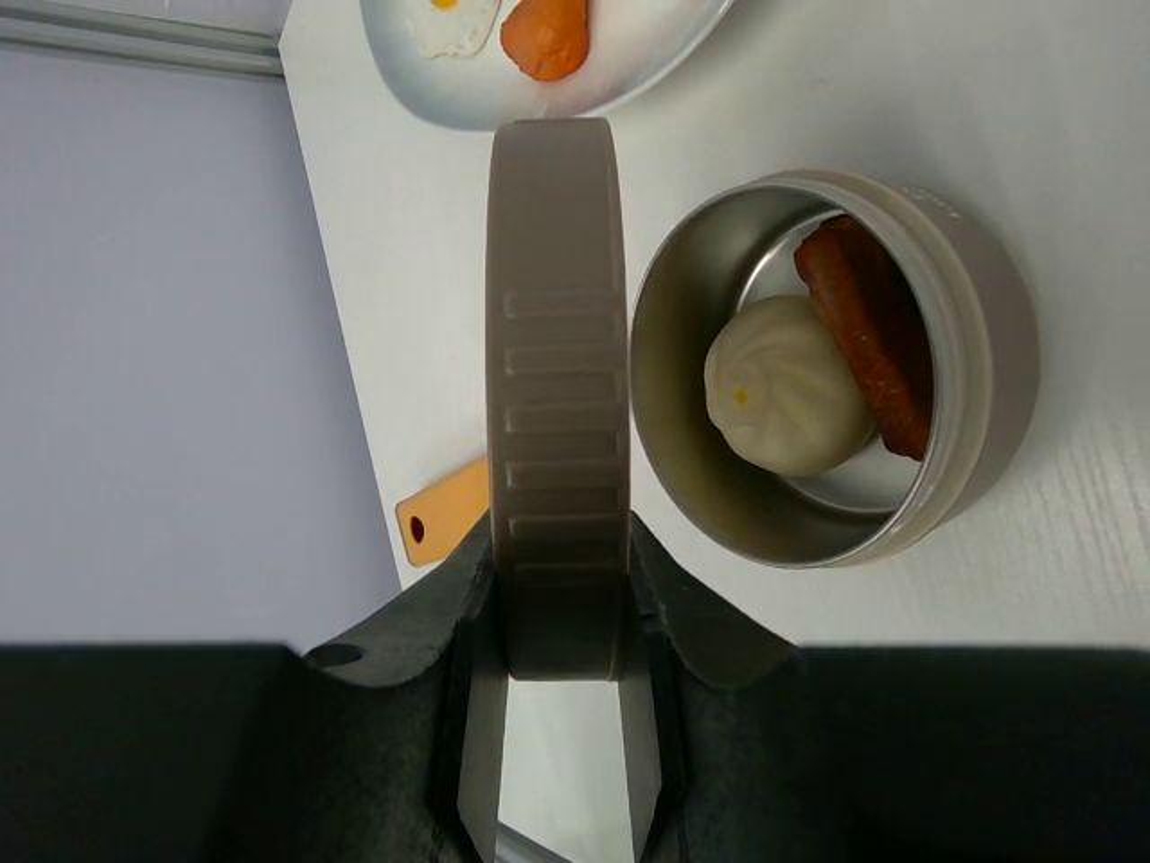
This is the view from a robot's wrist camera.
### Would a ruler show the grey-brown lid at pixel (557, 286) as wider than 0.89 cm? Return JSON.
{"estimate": true}

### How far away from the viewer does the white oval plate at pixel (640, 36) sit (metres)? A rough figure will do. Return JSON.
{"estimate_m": 0.27}

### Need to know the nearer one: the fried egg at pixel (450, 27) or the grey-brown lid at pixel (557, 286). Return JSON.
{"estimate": "grey-brown lid"}

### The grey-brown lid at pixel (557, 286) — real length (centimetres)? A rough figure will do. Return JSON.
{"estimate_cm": 9}

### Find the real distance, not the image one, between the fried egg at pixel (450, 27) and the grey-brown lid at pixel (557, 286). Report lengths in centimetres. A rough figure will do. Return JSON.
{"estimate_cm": 34}

